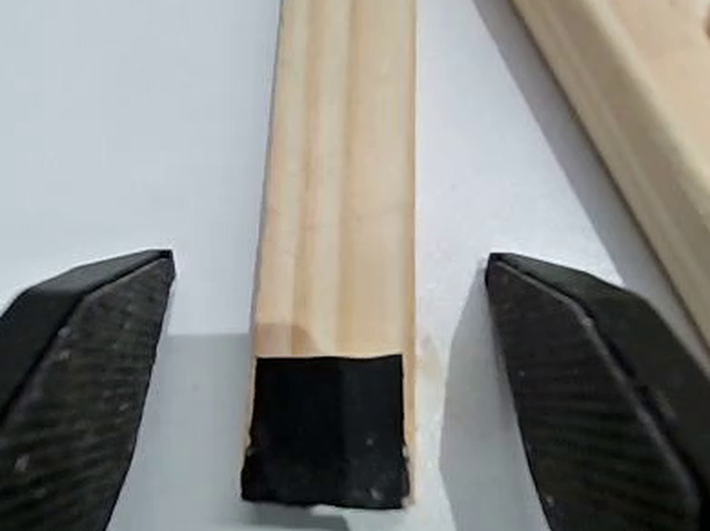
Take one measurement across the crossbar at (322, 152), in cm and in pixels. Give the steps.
Physical span: about 2.7 cm
Edges: (268, 150), (413, 157)
Span in pixels = sqrt((413 - 268)^2 + (157 - 150)^2) = 145 px
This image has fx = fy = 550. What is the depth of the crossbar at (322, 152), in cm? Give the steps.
Distance from the camera = focal length * physical span / span in pixels = 550 * 2.7 / 145 = 10.2 cm
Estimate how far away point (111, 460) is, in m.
0.08
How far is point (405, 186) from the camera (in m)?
0.10
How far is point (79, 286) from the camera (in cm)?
7.5
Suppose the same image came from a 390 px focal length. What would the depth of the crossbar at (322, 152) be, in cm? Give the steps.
Distance from the camera = focal length * physical span / span in pixels = 390 * 2.7 / 145 = 7.3 cm
